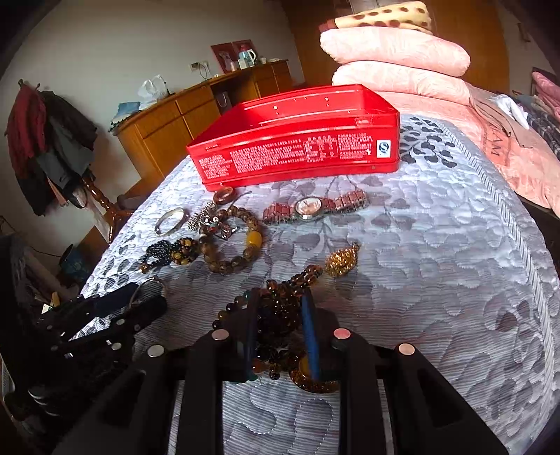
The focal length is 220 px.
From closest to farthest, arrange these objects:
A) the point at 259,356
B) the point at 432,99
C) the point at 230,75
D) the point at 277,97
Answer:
the point at 259,356
the point at 277,97
the point at 432,99
the point at 230,75

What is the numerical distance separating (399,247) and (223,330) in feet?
0.446

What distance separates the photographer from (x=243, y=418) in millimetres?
92

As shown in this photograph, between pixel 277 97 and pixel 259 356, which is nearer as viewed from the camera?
pixel 259 356

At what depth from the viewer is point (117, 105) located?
1176 millimetres

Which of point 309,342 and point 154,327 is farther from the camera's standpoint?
point 154,327

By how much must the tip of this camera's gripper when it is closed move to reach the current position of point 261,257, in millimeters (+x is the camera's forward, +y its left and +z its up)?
(47, 16, 21)

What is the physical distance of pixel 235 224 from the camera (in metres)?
0.217

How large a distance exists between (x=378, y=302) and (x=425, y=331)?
0.038m

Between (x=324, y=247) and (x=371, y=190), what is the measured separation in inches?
3.38

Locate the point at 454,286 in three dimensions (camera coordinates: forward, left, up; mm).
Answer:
(111, -122, -33)

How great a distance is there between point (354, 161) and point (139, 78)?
7.191ft

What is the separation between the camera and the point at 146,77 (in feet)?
4.227

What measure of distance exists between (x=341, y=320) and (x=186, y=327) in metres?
0.113

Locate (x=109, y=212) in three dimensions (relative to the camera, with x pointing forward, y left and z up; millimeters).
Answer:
(1208, 1255, 190)

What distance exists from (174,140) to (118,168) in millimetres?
617

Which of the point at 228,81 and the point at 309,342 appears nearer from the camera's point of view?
the point at 309,342

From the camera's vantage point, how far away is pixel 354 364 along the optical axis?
0.059 metres

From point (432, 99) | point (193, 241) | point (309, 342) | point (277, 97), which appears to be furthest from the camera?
point (432, 99)

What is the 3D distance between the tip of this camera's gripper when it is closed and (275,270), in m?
0.037

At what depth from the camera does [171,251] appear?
0.624 ft

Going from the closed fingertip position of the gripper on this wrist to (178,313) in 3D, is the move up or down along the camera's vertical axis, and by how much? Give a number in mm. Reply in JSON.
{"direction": "down", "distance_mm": 25}

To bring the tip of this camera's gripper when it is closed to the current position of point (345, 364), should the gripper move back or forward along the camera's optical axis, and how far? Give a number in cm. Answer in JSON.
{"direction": "back", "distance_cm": 6.8}

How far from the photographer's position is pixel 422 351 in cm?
9.3

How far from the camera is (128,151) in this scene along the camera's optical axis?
4.595 feet

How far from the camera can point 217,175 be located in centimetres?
25.2

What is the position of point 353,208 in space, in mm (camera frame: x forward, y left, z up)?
(188, -67, 27)
